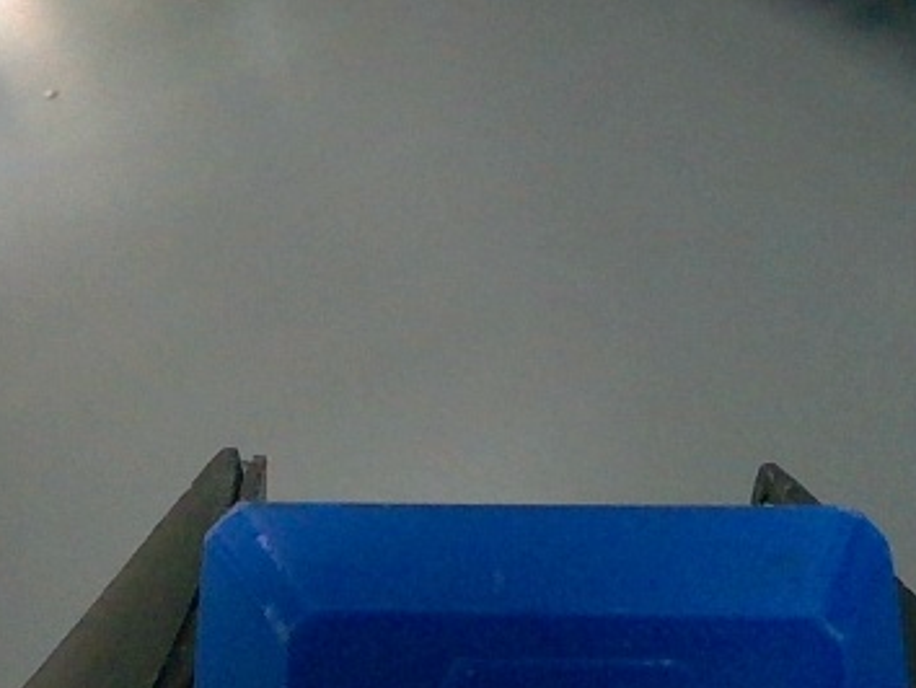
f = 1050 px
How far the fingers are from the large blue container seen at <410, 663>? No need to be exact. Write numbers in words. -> four centimetres
